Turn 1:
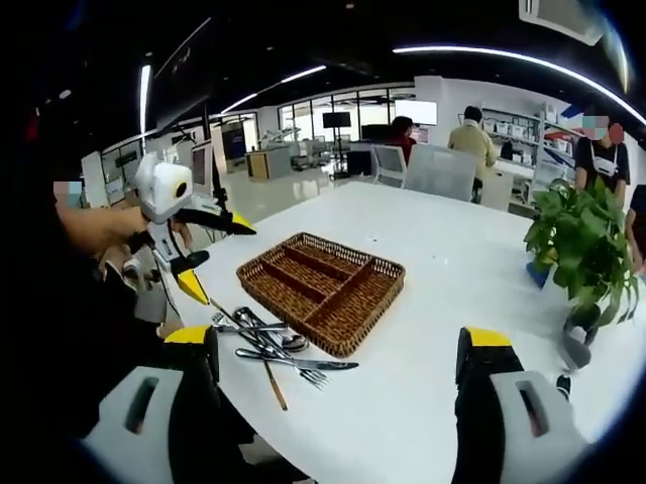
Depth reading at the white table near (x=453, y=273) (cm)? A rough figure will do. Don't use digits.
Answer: Fifty-one centimetres.
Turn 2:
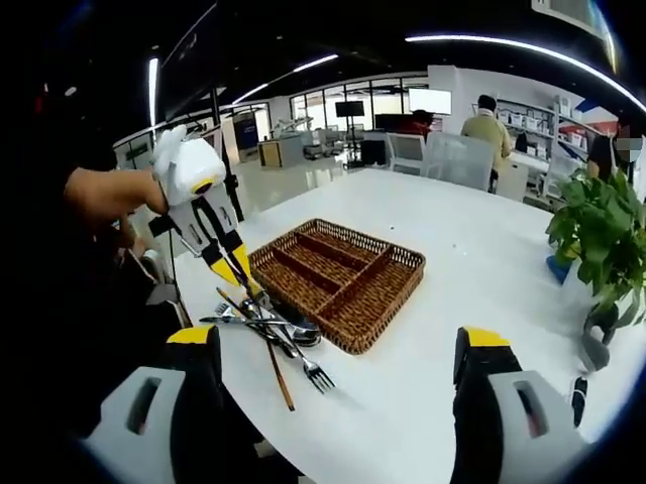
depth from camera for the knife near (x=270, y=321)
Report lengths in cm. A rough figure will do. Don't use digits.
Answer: Thirty-seven centimetres.
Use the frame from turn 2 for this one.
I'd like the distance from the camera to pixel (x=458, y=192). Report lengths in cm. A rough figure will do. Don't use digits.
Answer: Eighty-eight centimetres.
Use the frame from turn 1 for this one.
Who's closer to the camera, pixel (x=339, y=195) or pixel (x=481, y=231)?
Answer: Pixel (x=481, y=231).
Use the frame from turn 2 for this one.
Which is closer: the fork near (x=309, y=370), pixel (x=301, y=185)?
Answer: The fork near (x=309, y=370).
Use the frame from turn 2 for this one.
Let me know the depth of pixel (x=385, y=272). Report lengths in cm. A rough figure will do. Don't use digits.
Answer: Forty-seven centimetres.
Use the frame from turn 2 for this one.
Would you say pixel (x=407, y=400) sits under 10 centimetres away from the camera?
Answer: No.
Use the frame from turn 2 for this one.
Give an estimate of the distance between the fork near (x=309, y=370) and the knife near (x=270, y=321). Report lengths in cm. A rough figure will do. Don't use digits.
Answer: Thirteen centimetres.
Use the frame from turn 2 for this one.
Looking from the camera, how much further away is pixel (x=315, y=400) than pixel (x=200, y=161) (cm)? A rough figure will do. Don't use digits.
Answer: Seven centimetres.
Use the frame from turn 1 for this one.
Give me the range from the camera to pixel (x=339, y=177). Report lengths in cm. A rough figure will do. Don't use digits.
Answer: Four hundred ninety-five centimetres.
